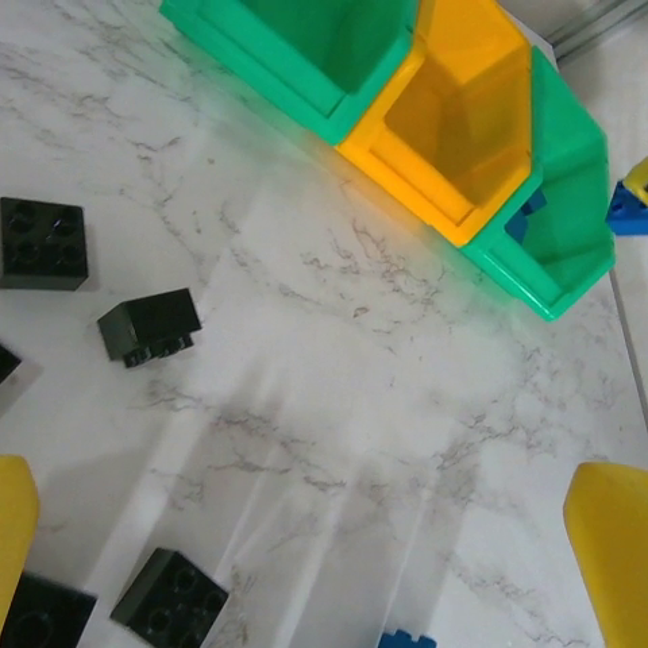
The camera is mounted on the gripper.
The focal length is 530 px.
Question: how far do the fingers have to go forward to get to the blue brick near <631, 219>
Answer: The blue brick near <631, 219>: 0.258 meters.

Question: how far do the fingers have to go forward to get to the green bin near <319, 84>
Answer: The green bin near <319, 84>: 0.257 meters.

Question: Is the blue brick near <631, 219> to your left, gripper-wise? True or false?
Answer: false

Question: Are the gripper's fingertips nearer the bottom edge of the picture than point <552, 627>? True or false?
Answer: False.

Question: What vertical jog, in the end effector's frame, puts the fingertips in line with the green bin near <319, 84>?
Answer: The gripper's vertical error to the green bin near <319, 84>, expressed in its own frame, is 0.043 meters up.

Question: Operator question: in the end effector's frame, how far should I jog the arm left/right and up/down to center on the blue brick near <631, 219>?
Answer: Move the gripper 0.208 meters right and 0.035 meters down.

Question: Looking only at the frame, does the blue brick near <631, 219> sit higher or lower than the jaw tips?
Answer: In the frame, the blue brick near <631, 219> appears higher than the jaw tips.

